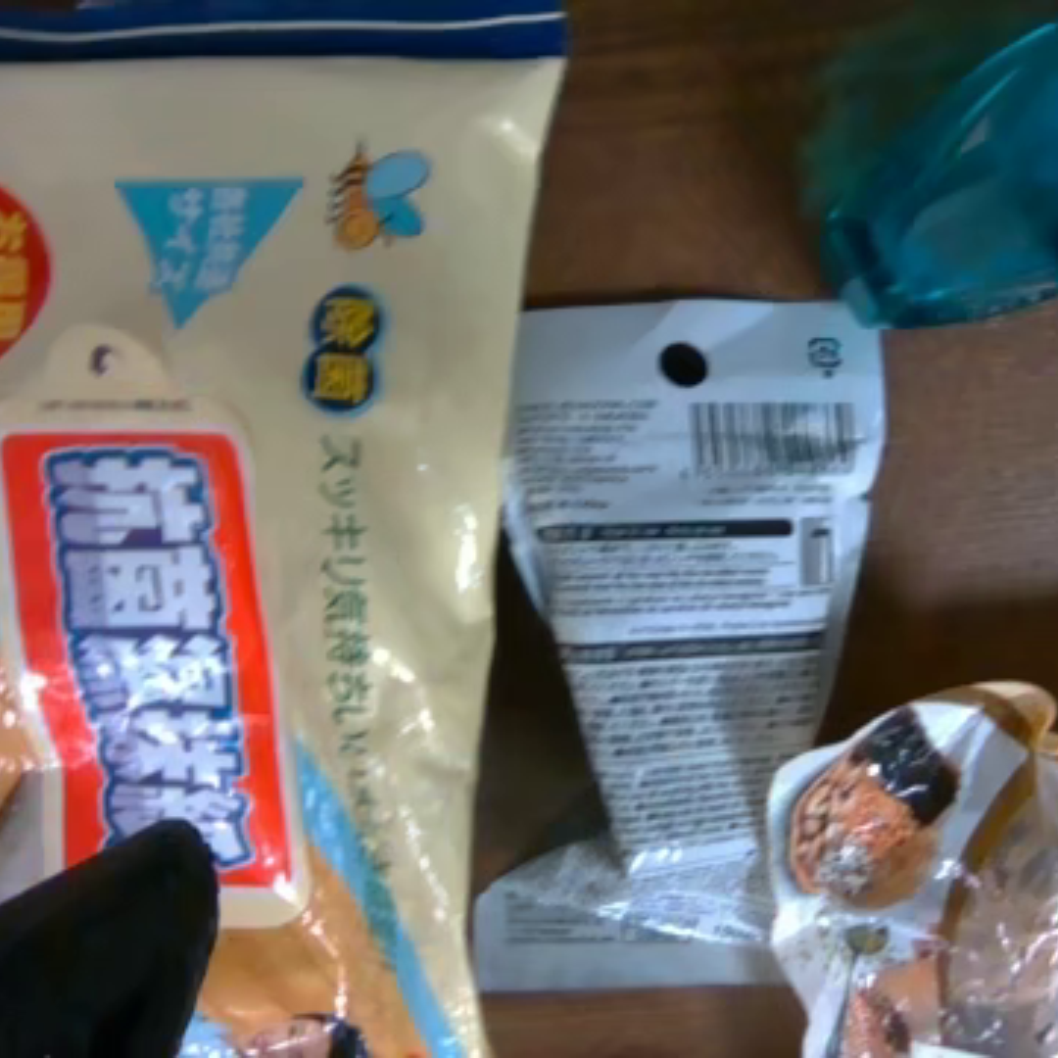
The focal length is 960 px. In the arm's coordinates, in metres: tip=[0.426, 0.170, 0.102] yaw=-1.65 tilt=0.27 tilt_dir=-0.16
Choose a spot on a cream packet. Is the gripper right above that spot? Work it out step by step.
Cream packet: at (180, 207)
Spot straight below the gripper: (662, 651)
Gap right in the picture: about -0.080 m
Gap up in the picture: about 0.076 m
Picture right, in the arm's axes = (cos(yaw), sin(yaw)) = (cos(-1.65), sin(-1.65)) = (-0.079, -0.997)
Picture up, in the arm's axes = (-sin(yaw), cos(yaw)) = (0.997, -0.079)
Move = gap right * picture right + gap up * picture up = -0.080 * (-0.079, -0.997) + 0.076 * (0.997, -0.079) = (0.082, 0.074) m
New position = tip + move = (0.426, 0.170) + (0.082, 0.074) = (0.508, 0.244) m
Length of the move = sqrt(0.082^2 + 0.074^2) = 0.110 m
Lined up (within 0.02 m)? 0.110 >= 0.02, so no
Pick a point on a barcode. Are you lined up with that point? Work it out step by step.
Barcode: at (753, 439)
Spot straight below the gripper: (662, 651)
Gap right in the picture: about 0.017 m
Gap up in the picture: about 0.037 m
Picture right, in the arm's axes = (cos(yaw), sin(yaw)) = (cos(-1.65), sin(-1.65)) = (-0.079, -0.997)
Picture up, in the arm's axes = (-sin(yaw), cos(yaw)) = (0.997, -0.079)
Move = gap right * picture right + gap up * picture up = 0.017 * (-0.079, -0.997) + 0.037 * (0.997, -0.079) = (0.036, -0.020) m
New position = tip + move = (0.426, 0.170) + (0.036, -0.020) = (0.462, 0.150) m
Length of the move = sqrt(0.036^2 + (-0.020)^2) = 0.041 m
Lined up (within 0.02 m)? 0.041 >= 0.02, so no
